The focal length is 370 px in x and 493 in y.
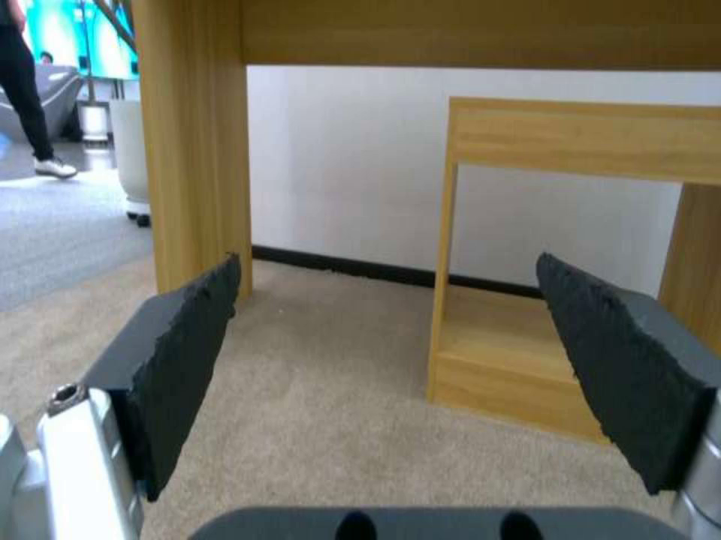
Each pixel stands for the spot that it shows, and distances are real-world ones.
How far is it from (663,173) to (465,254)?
2.351 feet

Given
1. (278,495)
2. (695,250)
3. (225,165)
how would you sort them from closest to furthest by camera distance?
(278,495), (695,250), (225,165)

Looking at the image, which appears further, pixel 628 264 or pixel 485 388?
pixel 628 264

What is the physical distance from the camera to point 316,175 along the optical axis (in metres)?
1.395

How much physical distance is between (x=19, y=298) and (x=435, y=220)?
134.9 centimetres

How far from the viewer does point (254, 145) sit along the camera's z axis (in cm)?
143.9

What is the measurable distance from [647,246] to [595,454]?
717 mm

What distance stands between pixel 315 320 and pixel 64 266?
3.409 feet

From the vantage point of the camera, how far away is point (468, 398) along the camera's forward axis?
74.5 centimetres

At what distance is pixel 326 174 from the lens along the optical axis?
138.4 centimetres

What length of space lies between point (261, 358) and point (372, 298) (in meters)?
0.446

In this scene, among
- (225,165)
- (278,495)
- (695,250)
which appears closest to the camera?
(278,495)

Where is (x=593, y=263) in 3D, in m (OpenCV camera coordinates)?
(0.750, -0.015, 1.171)

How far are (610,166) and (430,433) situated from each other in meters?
0.471

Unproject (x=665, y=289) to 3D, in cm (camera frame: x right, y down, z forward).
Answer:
(75.8, 3.6, 89.9)

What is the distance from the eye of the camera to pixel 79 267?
138.5cm

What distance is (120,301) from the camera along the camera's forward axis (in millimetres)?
1141

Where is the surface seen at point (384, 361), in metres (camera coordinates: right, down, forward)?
(0.059, 0.173, 0.913)

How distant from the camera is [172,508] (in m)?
0.547

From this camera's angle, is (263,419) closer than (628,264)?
Yes

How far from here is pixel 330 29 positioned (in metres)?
1.013

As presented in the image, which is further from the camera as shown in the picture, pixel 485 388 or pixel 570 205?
pixel 570 205

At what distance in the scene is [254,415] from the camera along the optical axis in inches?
28.86
